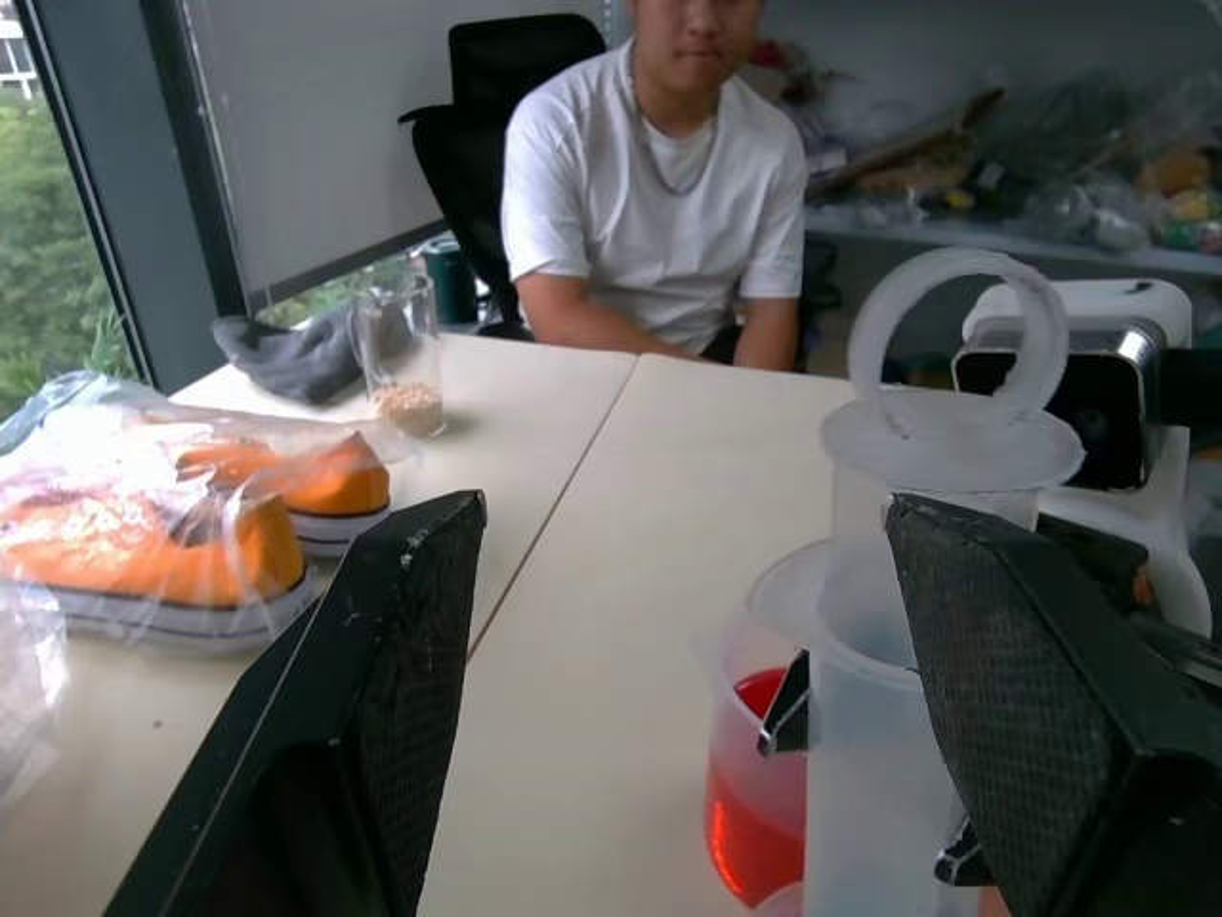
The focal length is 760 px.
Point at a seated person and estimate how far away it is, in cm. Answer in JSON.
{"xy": [659, 182], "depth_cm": 100.5}
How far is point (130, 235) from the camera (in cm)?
98.9
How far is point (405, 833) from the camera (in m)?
0.069
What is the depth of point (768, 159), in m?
1.017
